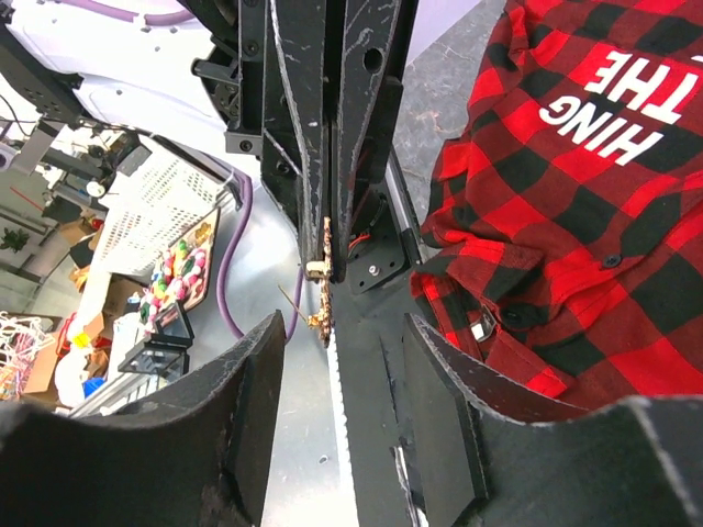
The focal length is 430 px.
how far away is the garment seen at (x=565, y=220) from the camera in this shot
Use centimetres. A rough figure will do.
The depth is 33 centimeters.
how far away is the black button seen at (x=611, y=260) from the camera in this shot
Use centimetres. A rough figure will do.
The depth is 29 centimeters.
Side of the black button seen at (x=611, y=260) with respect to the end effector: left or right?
Confirmed: right.
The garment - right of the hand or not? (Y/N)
Y
